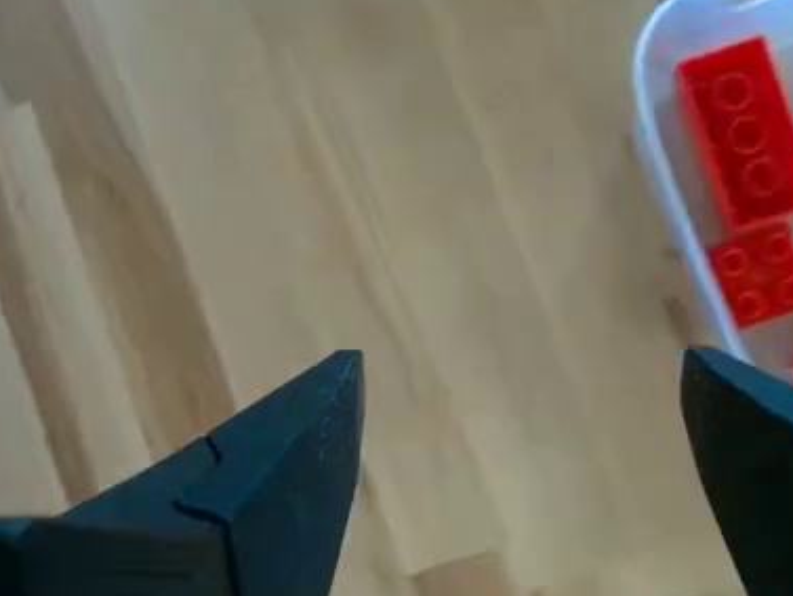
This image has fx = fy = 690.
Check the wrist cam and decide if the hand goes up or down to aim at the red block near (x=743, y=129). Tell me briefly.
Up in the wrist-cam view.
What's the forward offset of the red block near (x=743, y=129) from the fingertips along the tool axis (inches)? Tell me briefly.
About 5.8 in, forward only.
What lateral offset do the fingertips have to make up to be aligned with the red block near (x=743, y=129) (inches)? Tell me briefly.
Something like 3.5 in right.
